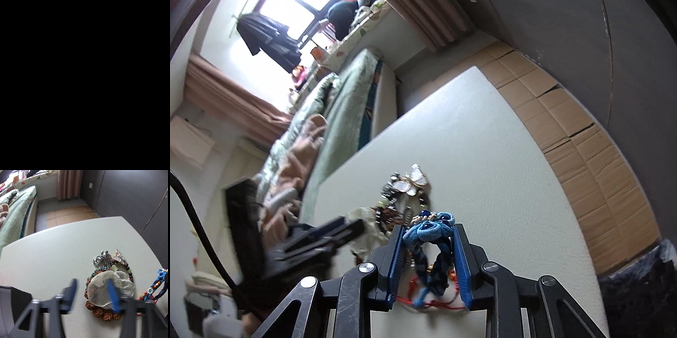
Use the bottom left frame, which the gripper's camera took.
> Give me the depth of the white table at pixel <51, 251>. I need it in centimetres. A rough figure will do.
Roughly 17 centimetres from the viewpoint.
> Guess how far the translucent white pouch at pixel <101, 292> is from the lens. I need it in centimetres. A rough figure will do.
The translucent white pouch at pixel <101, 292> sits about 11 centimetres away.
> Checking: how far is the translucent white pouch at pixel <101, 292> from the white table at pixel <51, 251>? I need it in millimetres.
Just about 129 millimetres.
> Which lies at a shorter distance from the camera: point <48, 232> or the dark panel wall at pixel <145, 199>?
That would be point <48, 232>.
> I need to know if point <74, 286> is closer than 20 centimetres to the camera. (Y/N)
Y
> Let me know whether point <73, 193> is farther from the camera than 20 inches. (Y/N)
Y
